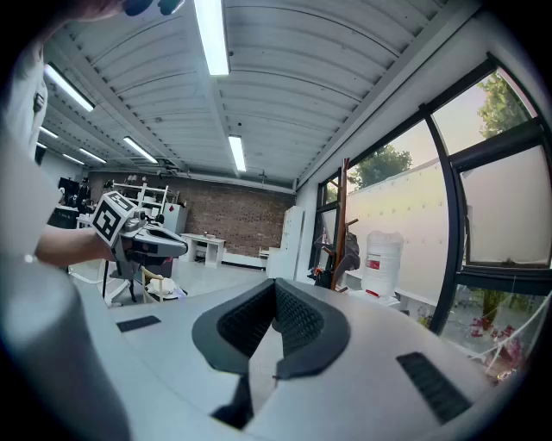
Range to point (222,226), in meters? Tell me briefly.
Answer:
Seen from the camera, point (222,226) lies at a depth of 3.927 meters.
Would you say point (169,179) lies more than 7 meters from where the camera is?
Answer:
Nope
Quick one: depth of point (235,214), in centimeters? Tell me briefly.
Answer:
Measured from the camera, point (235,214) is 401.4 centimeters away.
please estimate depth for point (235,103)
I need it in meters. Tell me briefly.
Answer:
Looking through the camera, point (235,103) is about 1.490 meters away.
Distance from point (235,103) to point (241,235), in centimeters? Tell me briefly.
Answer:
The vector from point (241,235) to point (235,103) has a length of 337.6 centimeters.
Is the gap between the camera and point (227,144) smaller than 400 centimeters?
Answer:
Yep
